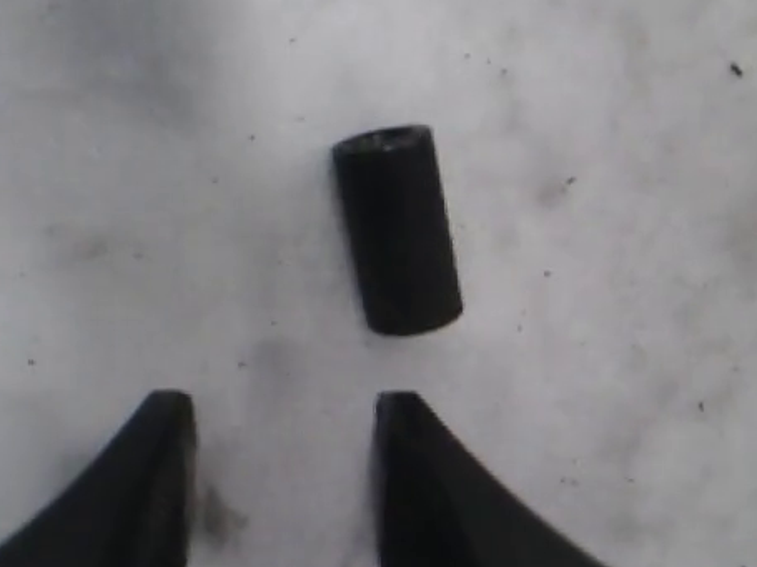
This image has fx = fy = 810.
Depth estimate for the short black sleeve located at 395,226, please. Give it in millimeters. 139 millimeters
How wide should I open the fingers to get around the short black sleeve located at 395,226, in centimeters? 1.8 centimeters
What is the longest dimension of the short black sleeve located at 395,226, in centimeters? 3.7 centimeters
